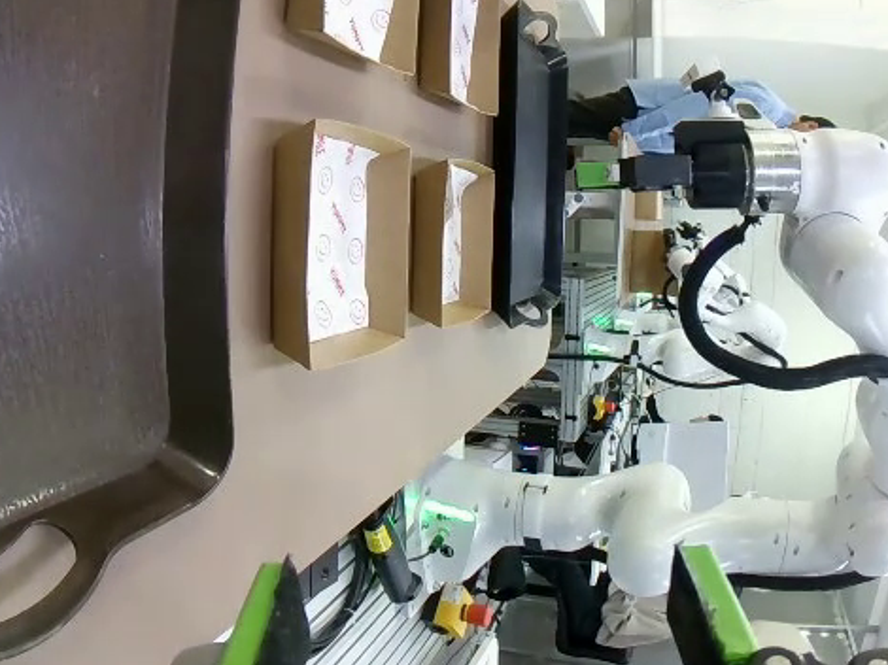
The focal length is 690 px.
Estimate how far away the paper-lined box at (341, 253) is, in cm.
44.9
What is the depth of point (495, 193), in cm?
78.3
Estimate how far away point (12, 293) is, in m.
0.212
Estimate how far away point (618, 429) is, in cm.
288.3
